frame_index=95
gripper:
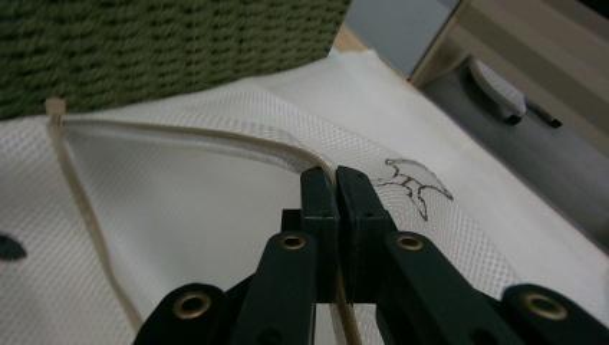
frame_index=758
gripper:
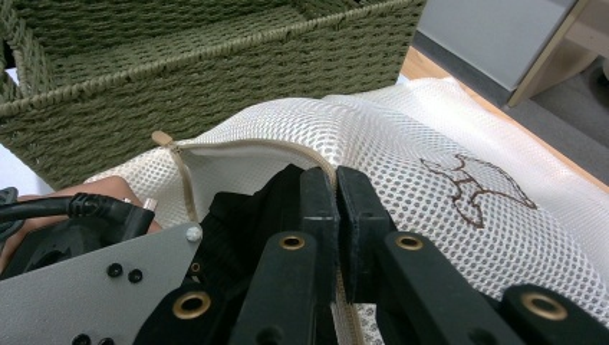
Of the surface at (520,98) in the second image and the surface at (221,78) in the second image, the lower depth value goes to the surface at (221,78) in the second image.
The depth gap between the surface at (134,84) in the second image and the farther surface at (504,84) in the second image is 107.9 cm.
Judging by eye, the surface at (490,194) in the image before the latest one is 33.2 cm from the camera.
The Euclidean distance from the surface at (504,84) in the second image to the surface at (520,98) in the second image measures 9.6 cm.
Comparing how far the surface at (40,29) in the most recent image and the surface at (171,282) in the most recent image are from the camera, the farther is the surface at (40,29) in the most recent image.
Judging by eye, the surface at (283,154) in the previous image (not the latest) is 14.8 cm from the camera.
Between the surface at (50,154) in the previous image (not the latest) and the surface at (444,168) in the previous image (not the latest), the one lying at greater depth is the surface at (444,168) in the previous image (not the latest).
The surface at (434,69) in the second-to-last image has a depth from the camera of 151.2 cm.
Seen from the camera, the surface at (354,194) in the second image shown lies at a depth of 8.7 cm.
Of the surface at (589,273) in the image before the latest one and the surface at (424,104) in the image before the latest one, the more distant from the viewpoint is the surface at (424,104) in the image before the latest one.
